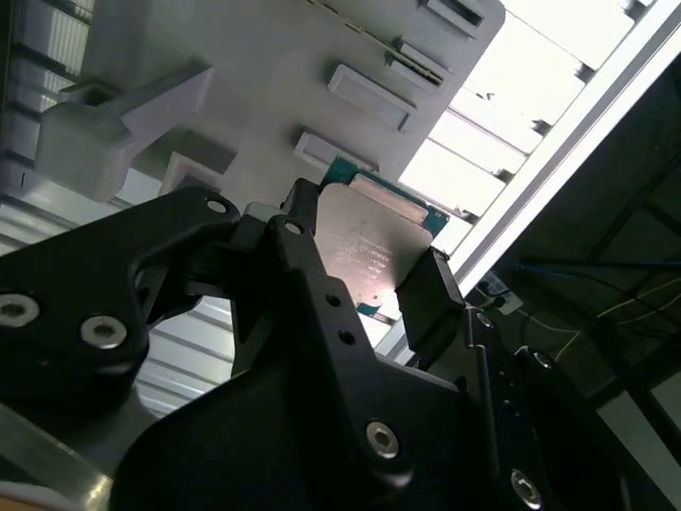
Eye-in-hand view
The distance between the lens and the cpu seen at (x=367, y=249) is 15 centimetres.
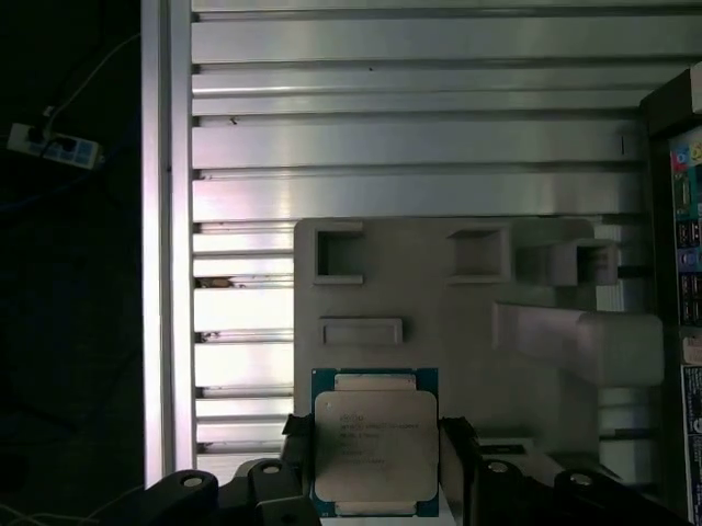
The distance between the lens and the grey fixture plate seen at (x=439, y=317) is 31 centimetres.
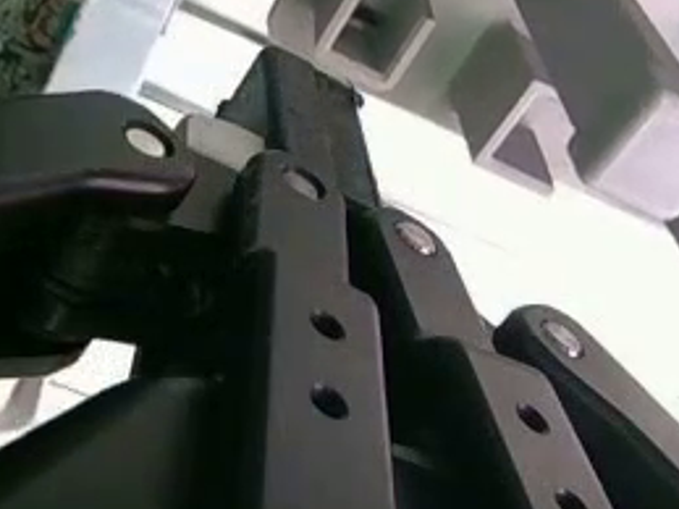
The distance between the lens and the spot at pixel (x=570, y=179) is 42 centimetres.
